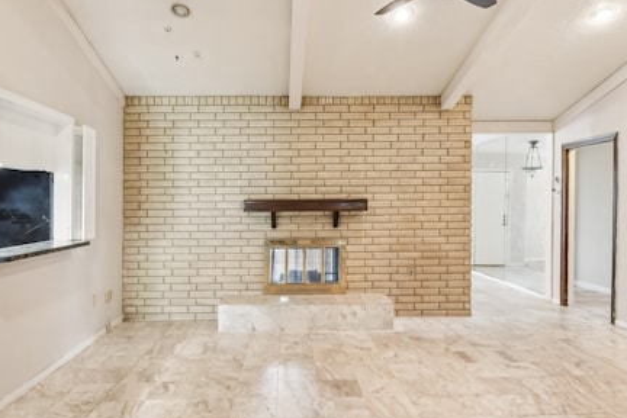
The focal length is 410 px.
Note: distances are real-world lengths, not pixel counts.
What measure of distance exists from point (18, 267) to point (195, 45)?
96.9 inches

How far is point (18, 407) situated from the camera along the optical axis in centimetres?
259

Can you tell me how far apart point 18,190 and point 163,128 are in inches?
84.7

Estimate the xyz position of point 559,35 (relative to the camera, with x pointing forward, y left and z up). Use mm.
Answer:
(4091, -2411, 1703)

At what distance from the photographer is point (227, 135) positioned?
4.84 metres

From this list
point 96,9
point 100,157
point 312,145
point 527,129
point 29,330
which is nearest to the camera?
point 29,330

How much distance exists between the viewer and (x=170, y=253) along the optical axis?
480 centimetres

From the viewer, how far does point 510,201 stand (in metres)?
8.22

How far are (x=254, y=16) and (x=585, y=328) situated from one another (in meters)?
4.72

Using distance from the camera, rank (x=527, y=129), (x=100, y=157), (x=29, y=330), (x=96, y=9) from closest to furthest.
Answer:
1. (x=29, y=330)
2. (x=96, y=9)
3. (x=100, y=157)
4. (x=527, y=129)

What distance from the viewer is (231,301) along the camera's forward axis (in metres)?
4.45

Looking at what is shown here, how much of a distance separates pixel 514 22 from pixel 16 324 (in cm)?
447

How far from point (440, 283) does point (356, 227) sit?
1243 millimetres

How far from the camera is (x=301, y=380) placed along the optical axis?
303 cm

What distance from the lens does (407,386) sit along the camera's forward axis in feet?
9.75

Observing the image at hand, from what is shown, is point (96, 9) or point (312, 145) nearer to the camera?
point (96, 9)

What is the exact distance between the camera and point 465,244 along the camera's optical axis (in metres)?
5.01

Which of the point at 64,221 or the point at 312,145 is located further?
the point at 312,145

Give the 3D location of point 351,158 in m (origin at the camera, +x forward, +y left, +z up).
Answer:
(4.95, -0.46, 0.61)

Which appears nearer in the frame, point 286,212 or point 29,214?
point 29,214

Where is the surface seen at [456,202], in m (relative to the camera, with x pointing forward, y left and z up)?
(5.00, -1.73, 0.08)

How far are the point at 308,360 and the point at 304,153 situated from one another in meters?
2.45

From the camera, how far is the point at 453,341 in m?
4.04
